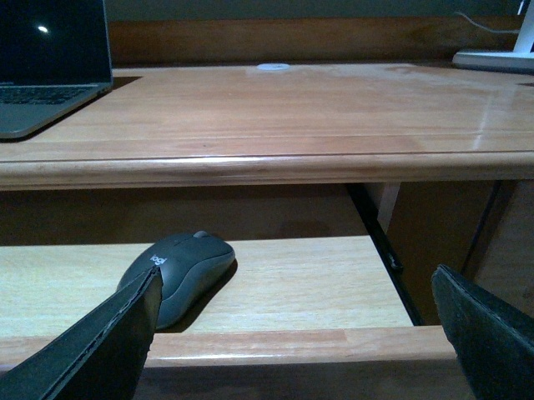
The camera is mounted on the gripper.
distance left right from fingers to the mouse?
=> 0.066 metres left.
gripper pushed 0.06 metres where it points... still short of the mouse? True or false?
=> True.
